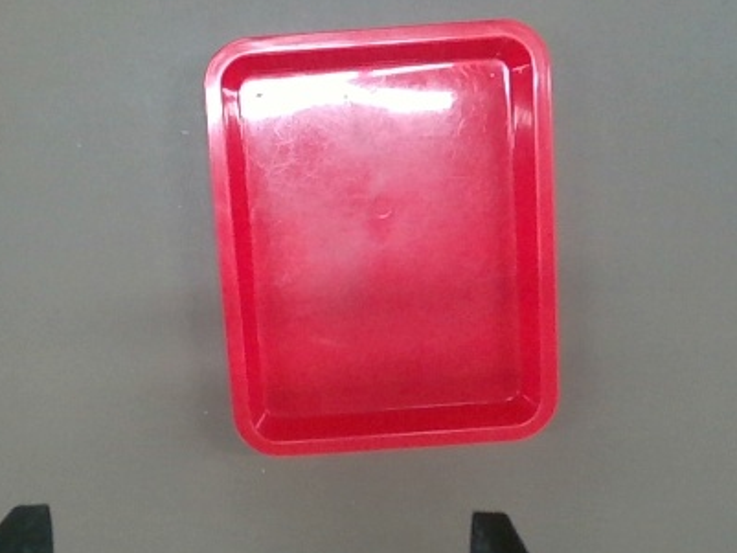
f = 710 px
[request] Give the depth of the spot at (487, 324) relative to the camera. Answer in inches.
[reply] about 23.8 inches
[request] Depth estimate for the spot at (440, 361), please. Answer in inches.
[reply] about 23.9 inches
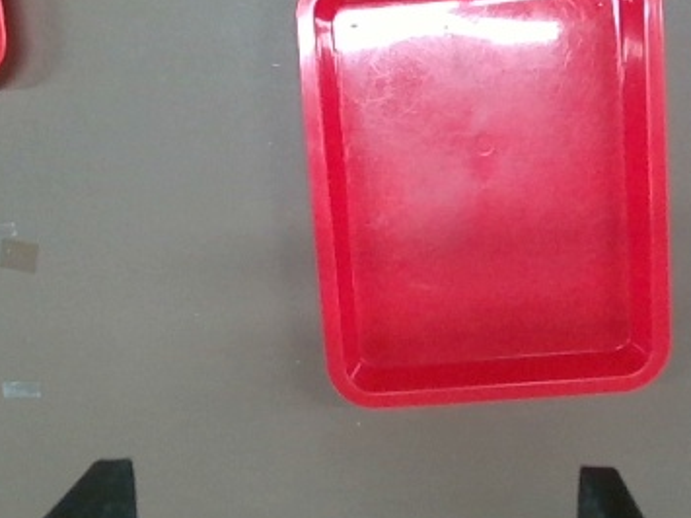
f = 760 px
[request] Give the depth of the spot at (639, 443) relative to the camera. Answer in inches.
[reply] about 23.9 inches
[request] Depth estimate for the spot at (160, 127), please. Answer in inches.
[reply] about 23.3 inches
